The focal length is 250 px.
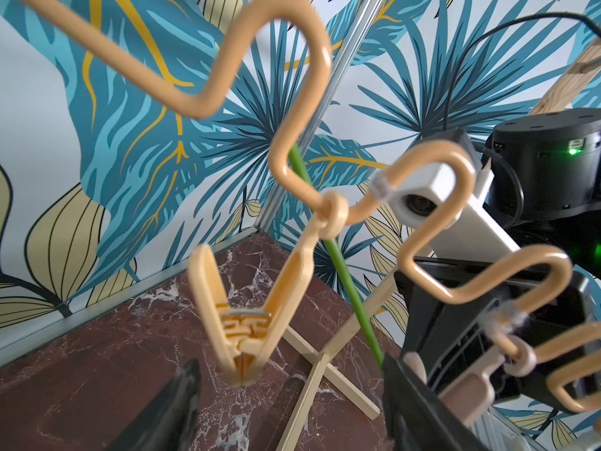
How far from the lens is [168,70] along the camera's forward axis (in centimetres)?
29.6

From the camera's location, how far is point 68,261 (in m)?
0.32

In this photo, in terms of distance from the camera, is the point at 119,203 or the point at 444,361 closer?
the point at 444,361

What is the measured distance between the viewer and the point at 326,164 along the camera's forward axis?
728mm

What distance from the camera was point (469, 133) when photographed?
0.58 meters

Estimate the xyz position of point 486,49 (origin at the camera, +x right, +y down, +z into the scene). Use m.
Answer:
(0.386, -0.344, 0.536)

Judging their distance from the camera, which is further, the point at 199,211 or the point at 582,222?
the point at 199,211

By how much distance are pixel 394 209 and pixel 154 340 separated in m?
0.41

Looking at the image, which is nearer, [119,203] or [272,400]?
[119,203]

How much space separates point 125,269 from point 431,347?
46.9 cm

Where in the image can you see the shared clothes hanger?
[324,59]

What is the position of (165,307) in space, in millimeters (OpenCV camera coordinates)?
(-240, 135, 439)

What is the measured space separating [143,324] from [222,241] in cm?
29.8

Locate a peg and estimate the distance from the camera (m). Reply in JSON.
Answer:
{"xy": [245, 312], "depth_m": 0.085}

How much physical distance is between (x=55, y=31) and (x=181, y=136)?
0.574 ft

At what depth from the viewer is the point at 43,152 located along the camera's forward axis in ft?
0.77

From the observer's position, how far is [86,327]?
356mm

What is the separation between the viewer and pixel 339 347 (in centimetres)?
48.1

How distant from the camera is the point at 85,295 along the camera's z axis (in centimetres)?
37.9
